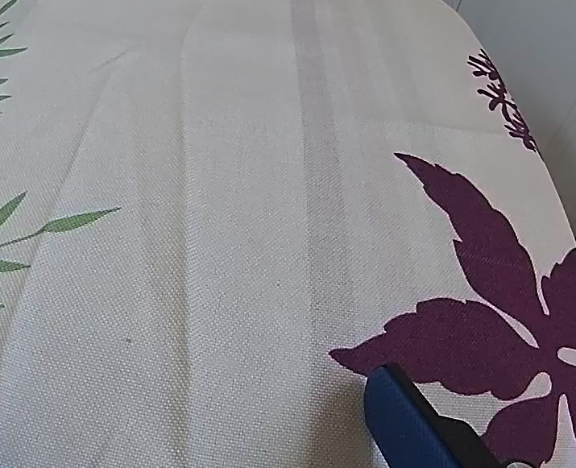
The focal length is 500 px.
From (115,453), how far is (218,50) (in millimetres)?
153

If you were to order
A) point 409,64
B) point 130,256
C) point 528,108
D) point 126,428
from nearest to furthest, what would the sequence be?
point 126,428, point 130,256, point 409,64, point 528,108

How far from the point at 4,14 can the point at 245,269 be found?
0.552 ft

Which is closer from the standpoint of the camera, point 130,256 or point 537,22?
point 130,256

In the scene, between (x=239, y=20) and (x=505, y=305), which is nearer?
(x=505, y=305)

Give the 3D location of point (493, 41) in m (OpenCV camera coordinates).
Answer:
(0.280, -0.241, 0.577)

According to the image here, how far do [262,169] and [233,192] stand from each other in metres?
0.014

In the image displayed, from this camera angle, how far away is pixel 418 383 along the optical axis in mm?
122

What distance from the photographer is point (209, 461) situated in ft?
0.329

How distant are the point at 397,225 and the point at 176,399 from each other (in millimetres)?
84

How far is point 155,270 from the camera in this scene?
125 mm

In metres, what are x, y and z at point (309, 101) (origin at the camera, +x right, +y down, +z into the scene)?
(0.009, -0.048, 0.178)

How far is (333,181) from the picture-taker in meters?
0.157

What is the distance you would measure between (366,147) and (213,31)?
3.30 inches

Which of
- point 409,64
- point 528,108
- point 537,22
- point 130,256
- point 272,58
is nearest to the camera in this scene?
point 130,256

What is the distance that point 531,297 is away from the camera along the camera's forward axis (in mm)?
147

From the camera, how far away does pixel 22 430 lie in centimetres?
9.3

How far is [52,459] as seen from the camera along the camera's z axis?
91 mm

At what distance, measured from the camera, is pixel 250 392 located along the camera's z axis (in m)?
0.112

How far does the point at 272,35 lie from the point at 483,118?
3.83 inches

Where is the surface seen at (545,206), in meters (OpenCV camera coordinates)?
(0.102, -0.010, 0.175)

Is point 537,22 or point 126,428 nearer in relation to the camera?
point 126,428

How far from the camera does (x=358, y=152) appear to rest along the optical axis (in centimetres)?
16.7
